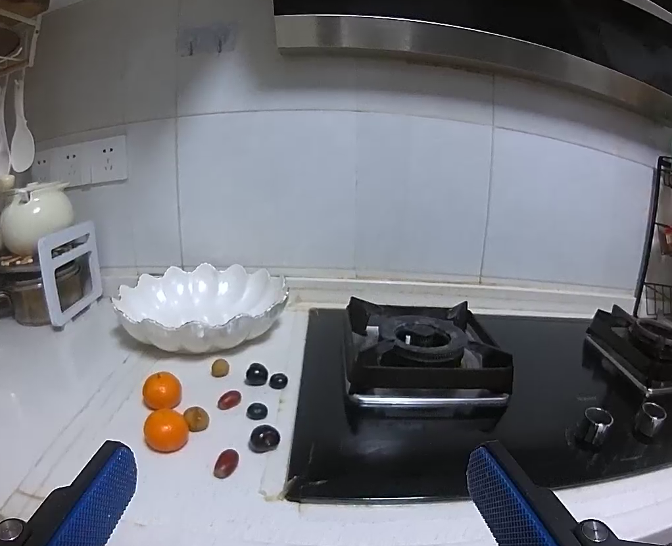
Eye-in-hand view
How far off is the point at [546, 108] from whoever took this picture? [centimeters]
68.3 cm.
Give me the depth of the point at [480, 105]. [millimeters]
687 mm.
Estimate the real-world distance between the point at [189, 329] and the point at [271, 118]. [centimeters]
41.5 cm.
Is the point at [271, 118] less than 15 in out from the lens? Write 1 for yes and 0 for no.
0
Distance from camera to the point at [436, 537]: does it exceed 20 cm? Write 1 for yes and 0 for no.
1
